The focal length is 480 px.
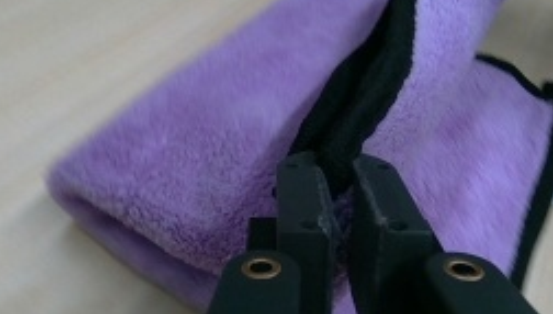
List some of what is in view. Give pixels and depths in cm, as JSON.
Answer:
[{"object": "towel", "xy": [209, 150], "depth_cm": 16.5}]

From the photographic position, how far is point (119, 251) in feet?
0.521

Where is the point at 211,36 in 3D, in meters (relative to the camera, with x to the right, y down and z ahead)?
(-0.032, -0.060, 0.240)

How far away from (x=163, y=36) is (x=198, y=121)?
78 mm

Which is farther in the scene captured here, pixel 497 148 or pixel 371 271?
pixel 497 148

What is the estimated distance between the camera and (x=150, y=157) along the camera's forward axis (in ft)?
0.531

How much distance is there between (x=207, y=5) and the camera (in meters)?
0.254

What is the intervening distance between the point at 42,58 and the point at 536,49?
0.288 meters

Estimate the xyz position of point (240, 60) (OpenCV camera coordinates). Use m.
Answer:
(-0.016, -0.042, 0.209)

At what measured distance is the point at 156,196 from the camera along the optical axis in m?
0.147

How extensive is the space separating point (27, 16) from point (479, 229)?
22.0cm

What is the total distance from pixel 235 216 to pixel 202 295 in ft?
0.095

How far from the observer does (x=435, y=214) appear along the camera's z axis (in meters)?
0.192

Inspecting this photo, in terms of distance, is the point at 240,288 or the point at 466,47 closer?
the point at 240,288

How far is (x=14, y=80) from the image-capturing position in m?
0.196

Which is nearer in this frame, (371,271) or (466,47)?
(371,271)

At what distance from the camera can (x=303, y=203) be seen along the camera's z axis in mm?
85

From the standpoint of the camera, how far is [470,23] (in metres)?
0.187
